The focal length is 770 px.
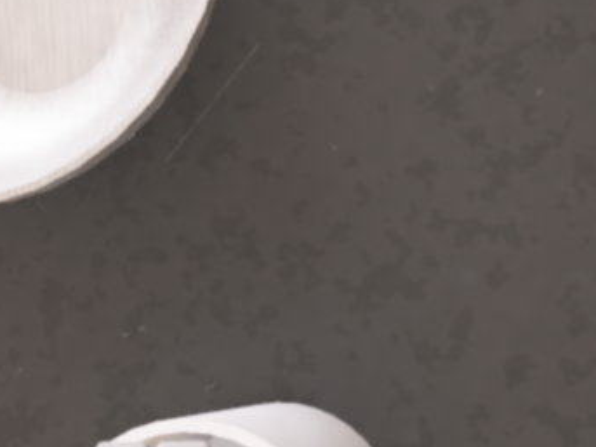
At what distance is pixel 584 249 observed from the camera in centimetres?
25.8

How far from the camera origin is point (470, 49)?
278mm

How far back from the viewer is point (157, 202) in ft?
0.97

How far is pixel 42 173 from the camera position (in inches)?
11.03

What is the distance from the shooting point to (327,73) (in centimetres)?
28.8

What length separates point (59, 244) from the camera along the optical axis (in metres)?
0.30

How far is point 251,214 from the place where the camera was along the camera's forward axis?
0.935 ft

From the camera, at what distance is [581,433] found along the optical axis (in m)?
0.25

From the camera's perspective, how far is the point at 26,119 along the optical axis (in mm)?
308
